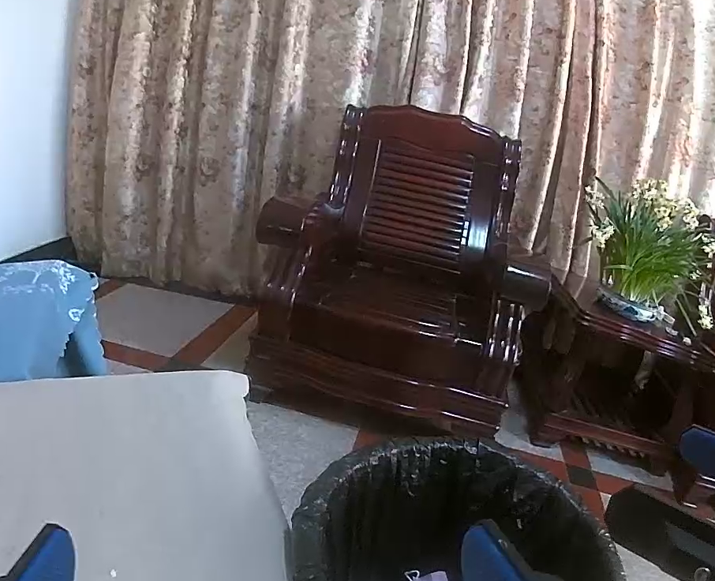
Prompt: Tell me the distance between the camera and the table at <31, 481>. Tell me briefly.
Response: I'd estimate 1.2 ft.

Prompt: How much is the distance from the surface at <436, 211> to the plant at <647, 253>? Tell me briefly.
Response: Just about 2.6 ft.

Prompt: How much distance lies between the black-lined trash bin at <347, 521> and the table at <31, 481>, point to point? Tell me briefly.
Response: Somewhere around 1.1 ft.

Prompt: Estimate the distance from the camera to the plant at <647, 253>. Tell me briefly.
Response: Its depth is about 4.4 ft.

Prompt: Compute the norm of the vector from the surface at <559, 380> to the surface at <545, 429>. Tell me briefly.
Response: It's about 0.6 ft.

